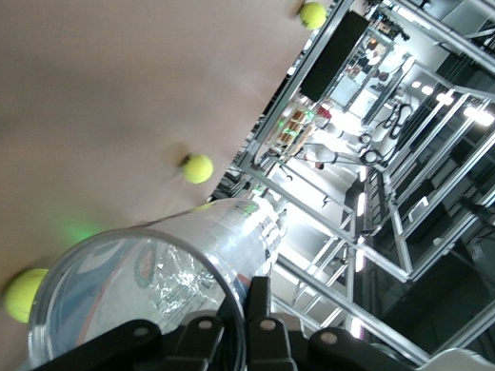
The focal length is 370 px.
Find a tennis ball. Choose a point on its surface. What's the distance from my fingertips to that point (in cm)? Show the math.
Where the fingertips would meet: pixel (249, 310), depth ≈ 16.4 cm
Tennis ball: pixel (18, 298), depth ≈ 44.2 cm
Ahead = object depth − fingertip depth = 44.2 − 16.4 = 27.8 cm
Right of the fingertips ≈ -29.7 cm
Down from the fingertips ≈ 9.1 cm
Distance = √(ahead² + right² + down²) = √(27.8² + (-29.7)² + 9.1²) = 41.7 cm
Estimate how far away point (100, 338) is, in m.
0.11
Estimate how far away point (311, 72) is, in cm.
191.3
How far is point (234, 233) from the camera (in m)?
0.18
